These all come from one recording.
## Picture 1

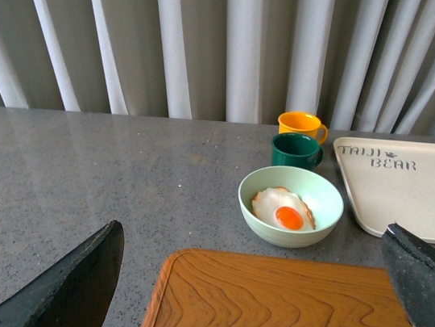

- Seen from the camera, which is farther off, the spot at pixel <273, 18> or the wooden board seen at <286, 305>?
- the spot at pixel <273, 18>
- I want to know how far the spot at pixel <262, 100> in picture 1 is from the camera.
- 68.0 centimeters
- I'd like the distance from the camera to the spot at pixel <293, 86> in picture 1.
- 65.2 centimeters
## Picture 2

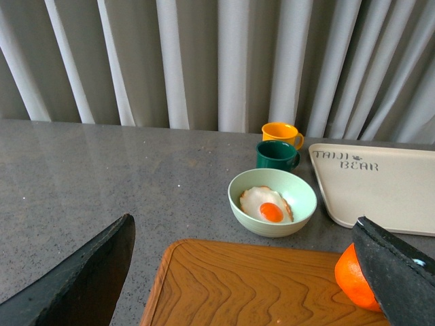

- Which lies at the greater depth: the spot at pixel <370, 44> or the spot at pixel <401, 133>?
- the spot at pixel <401, 133>
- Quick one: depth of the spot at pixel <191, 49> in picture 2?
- 60.3 centimeters
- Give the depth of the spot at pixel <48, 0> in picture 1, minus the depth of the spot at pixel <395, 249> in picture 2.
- 51.6 centimeters
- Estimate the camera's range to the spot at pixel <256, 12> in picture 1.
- 55.9 centimeters
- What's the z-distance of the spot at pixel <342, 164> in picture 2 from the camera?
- 58.0 centimeters
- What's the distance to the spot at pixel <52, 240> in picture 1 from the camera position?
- 41.1 centimeters
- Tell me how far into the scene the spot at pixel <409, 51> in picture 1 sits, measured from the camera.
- 58.0 centimeters
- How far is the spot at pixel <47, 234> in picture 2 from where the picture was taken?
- 40.3 centimeters
